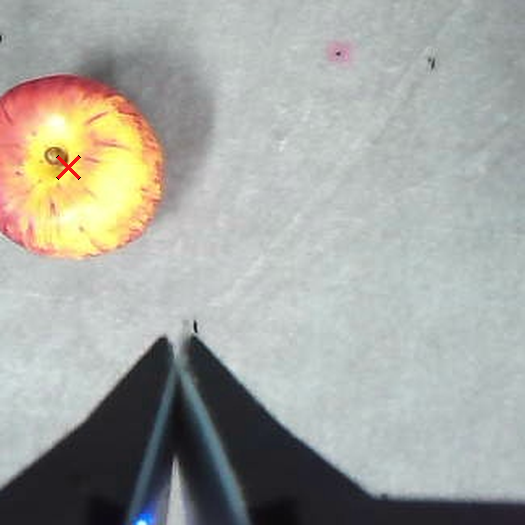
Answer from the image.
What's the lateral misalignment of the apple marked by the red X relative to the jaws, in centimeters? 4.3 to the left
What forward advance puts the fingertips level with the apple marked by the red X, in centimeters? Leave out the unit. 15.4
